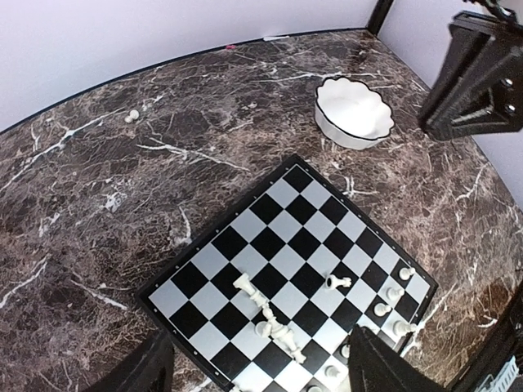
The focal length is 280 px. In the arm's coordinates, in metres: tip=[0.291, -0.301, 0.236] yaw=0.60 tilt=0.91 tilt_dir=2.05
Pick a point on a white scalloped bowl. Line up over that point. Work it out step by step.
White scalloped bowl: pixel (353, 114)
Where the gripper would land: (231, 337)
Offset right in the picture ≈ 0.200 m
Offset up in the picture ≈ 0.340 m
Picture right, in the arm's axes = (cos(yaw), sin(yaw)) = (cos(0.60), sin(0.60)) = (0.825, 0.565)
Picture up, in the arm's axes = (-sin(yaw), cos(yaw)) = (-0.565, 0.825)
Move = offset right × picture right + offset up × picture up = 0.200 × (0.825, 0.565) + 0.340 × (-0.565, 0.825) = (-0.027, 0.394) m
Target = tip + move = (0.291, -0.301) + (-0.027, 0.394) = (0.264, 0.093) m
Distance to move = √((-0.027)² + 0.394²) = 0.395 m
Lined up before the move (within 0.02 m)? 0.395 ≥ 0.02, so no
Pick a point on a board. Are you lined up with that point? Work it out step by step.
Board: pixel (295, 232)
Where the gripper would land: (231, 337)
Offset right in the picture ≈ 0.075 m
Offset up in the picture ≈ 0.123 m
Picture right, in the arm's axes = (cos(yaw), sin(yaw)) = (cos(0.60), sin(0.60)) = (0.825, 0.565)
Picture up, in the arm's axes = (-sin(yaw), cos(yaw)) = (-0.565, 0.825)
Move = offset right × picture right + offset up × picture up = 0.075 × (0.825, 0.565) + 0.123 × (-0.565, 0.825) = (-0.008, 0.144) m
Target = tip + move = (0.291, -0.301) + (-0.008, 0.144) = (0.283, -0.157) m
Distance to move = √((-0.008)² + 0.144²) = 0.144 m
Lined up (within 0.02 m)? 0.144 ≥ 0.02, so no
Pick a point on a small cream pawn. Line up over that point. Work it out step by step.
Small cream pawn: pixel (405, 273)
Where the gripper would land: (231, 337)
Offset right in the picture ≈ 0.224 m
Offset up in the picture ≈ 0.065 m
Picture right, in the arm's axes = (cos(yaw), sin(yaw)) = (cos(0.60), sin(0.60)) = (0.825, 0.565)
Picture up, in the arm's axes = (-sin(yaw), cos(yaw)) = (-0.565, 0.825)
Move = offset right × picture right + offset up × picture up = 0.224 × (0.825, 0.565) + 0.065 × (-0.565, 0.825) = (0.148, 0.180) m
Target = tip + move = (0.291, -0.301) + (0.148, 0.180) = (0.439, -0.121) m
Distance to move = √(0.148² + 0.180²) = 0.233 m
Lined up before the move (within 0.02 m)? 0.233 ≥ 0.02, so no
